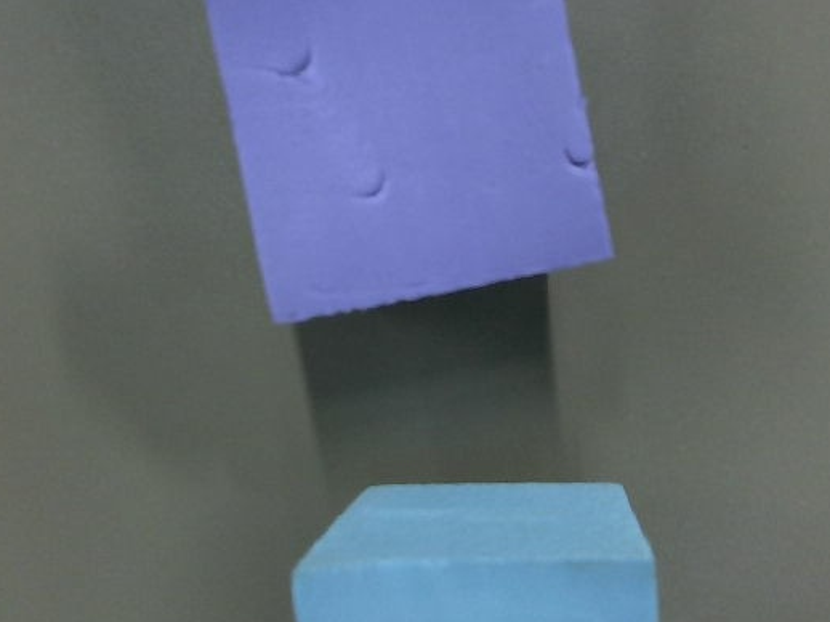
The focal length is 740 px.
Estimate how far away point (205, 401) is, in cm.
18.9
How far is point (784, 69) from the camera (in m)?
0.19
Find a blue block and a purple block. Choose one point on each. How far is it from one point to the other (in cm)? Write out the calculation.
Blue block: pixel (475, 565), depth: about 11.6 cm
Purple block: pixel (410, 117), depth: about 12.8 cm
Offset in the image plane: about 7.3 cm
Depth offset = 12.8 - 11.6 = 1.2 cm
Total distance = sqrt(offset in the image plane^2 + depth offset^2) = sqrt(7.3^2 + 1.2^2) = 7.4 cm
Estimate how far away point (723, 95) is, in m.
0.19
